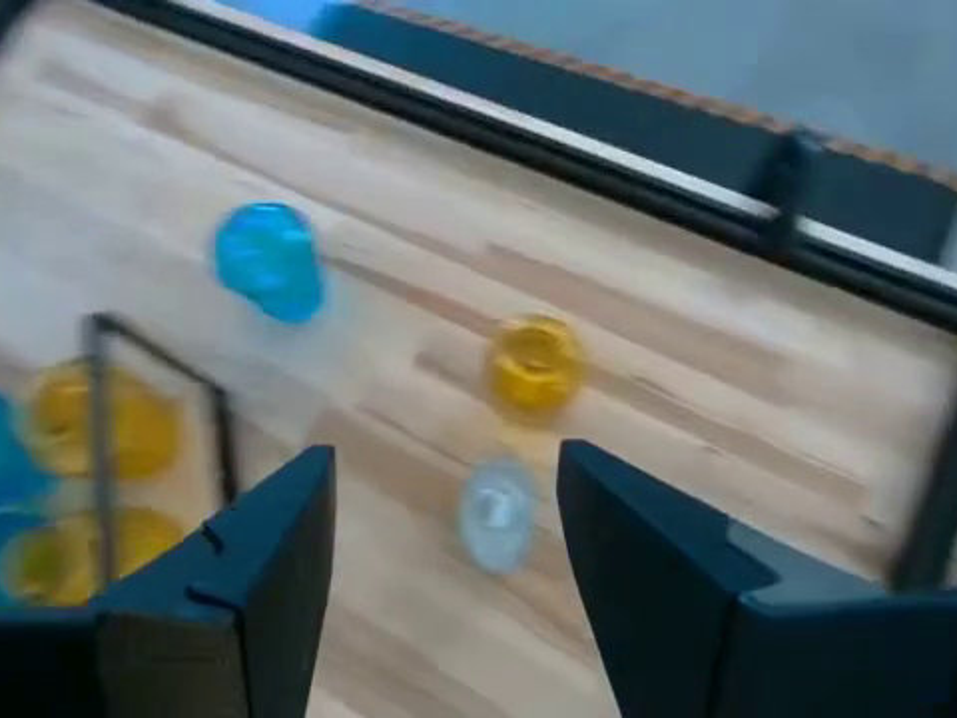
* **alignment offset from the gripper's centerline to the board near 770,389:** right 252 millimetres, down 120 millimetres
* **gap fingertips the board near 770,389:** 417 millimetres
